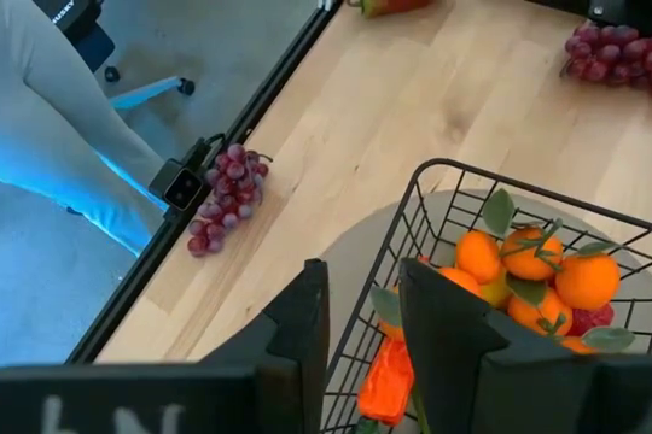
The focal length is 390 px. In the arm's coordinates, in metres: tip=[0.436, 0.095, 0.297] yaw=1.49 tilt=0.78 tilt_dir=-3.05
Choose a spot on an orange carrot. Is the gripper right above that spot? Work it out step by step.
Orange carrot: pixel (388, 374)
Spot straight below the gripper: (381, 348)
Offset right in the picture ≈ 0.004 m
Offset up in the picture ≈ -0.021 m
Picture right, in the arm's axes = (cos(yaw), sin(yaw)) = (cos(1.49), sin(1.49)) = (0.081, 0.997)
Picture up, in the arm's axes = (-sin(yaw), cos(yaw)) = (-0.997, 0.081)
Move = offset right · picture right + offset up · picture up = 0.004 · (0.081, 0.997) + (-0.021) · (-0.997, 0.081) = (0.021, 0.002) m
New position = tip + move = (0.436, 0.095) + (0.021, 0.002) = (0.457, 0.097) m
Distance to move = √(0.021² + 0.002²) = 0.021 m
Lined up (within 0.02 m)? 0.021 ≥ 0.02, so no
